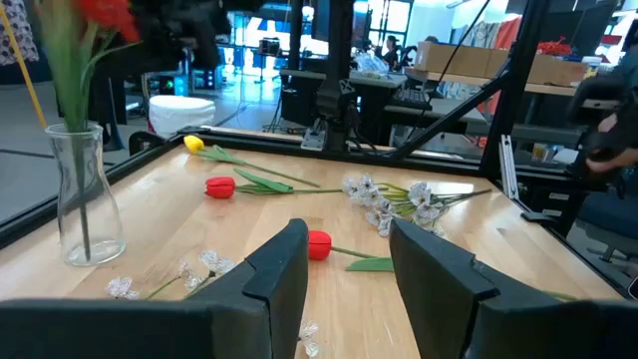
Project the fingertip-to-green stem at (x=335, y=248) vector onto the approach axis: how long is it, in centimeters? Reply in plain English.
The fingertips would draw level with the green stem at (x=335, y=248) after a forward move of 26.9 centimetres.

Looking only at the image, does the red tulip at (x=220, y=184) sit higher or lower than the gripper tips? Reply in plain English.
The red tulip at (x=220, y=184) is higher in the image.

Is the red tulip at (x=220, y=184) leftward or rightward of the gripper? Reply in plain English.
To center on the red tulip at (x=220, y=184), the arm must translate left.

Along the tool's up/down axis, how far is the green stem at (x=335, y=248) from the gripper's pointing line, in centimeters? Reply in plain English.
The gripper-frame vertical offset from the gripper line to the green stem at (x=335, y=248) comes out to 16.7 centimetres down.

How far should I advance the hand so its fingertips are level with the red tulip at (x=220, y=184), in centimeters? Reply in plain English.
The fingertips would draw level with the red tulip at (x=220, y=184) after a forward move of 38.6 centimetres.

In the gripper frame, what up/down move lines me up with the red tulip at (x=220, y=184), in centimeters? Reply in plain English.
For the arm to point straight at the red tulip at (x=220, y=184), its up/down shift in the gripper's frame is 12.3 centimetres down.

